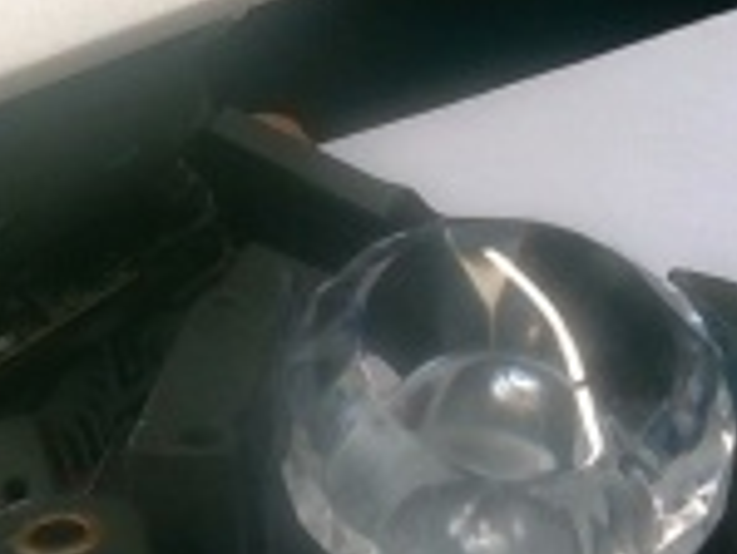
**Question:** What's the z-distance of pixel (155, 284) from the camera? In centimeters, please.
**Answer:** 15.5 centimeters

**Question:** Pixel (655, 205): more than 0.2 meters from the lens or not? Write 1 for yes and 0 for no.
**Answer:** 1

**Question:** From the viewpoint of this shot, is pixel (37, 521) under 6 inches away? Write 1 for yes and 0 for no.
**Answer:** 1

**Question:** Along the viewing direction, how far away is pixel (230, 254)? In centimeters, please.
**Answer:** 16.5 centimeters

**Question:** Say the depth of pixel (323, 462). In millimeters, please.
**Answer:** 81 millimeters

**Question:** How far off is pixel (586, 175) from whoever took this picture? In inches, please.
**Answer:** 17.2 inches

